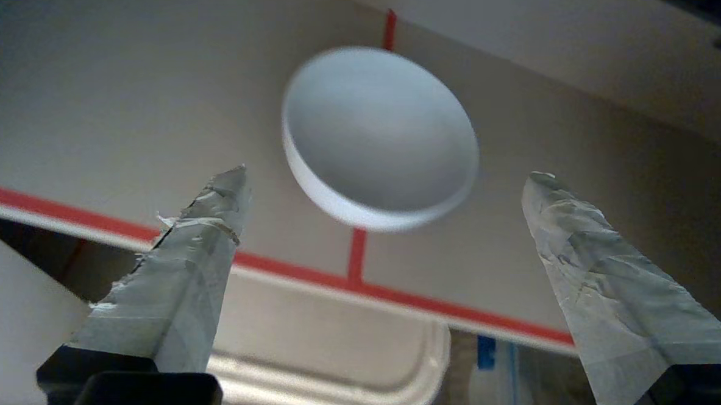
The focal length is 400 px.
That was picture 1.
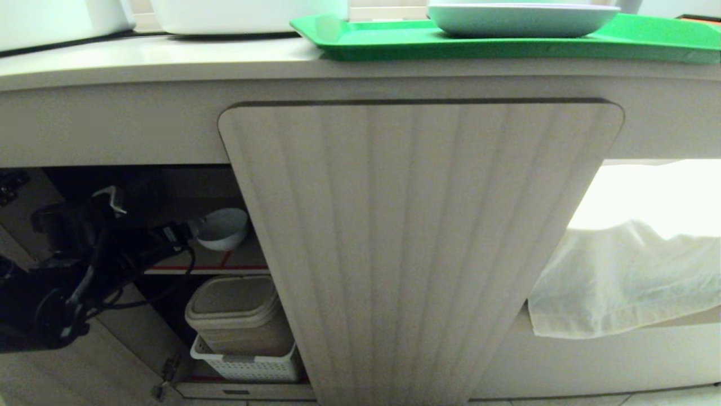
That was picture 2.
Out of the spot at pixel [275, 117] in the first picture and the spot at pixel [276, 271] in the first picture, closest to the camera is the spot at pixel [276, 271] in the first picture.
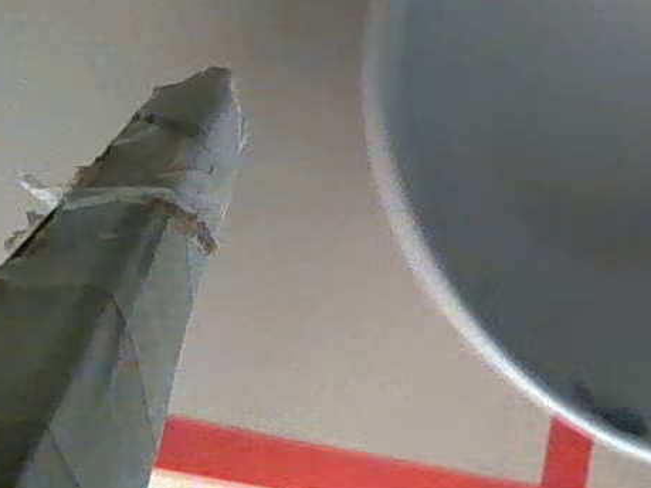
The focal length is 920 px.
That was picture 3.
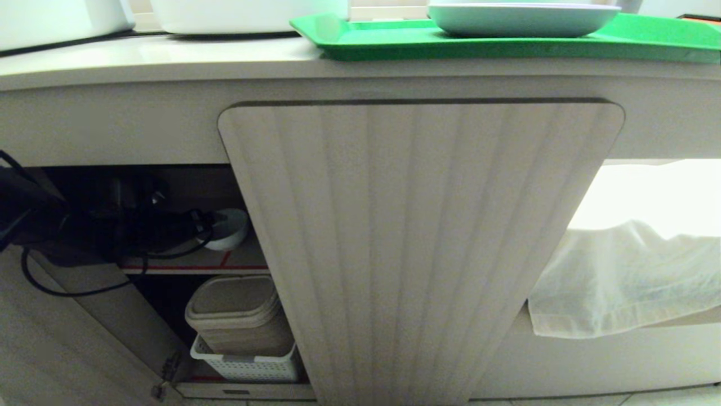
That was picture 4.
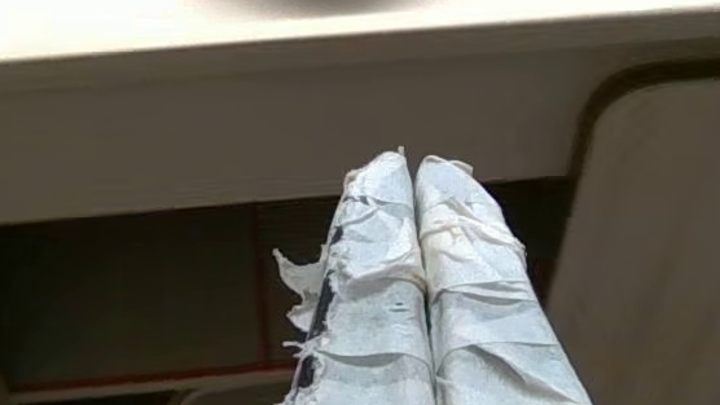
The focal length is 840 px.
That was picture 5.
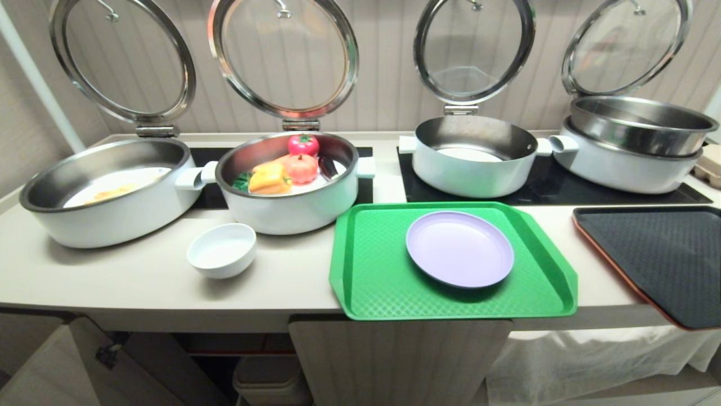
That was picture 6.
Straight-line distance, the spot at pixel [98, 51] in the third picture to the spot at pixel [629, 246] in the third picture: 0.099 m.
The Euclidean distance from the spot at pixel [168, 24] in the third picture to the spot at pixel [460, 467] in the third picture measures 0.098 m.
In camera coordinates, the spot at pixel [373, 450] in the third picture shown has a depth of 0.175 m.
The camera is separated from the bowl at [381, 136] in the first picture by 0.272 m.
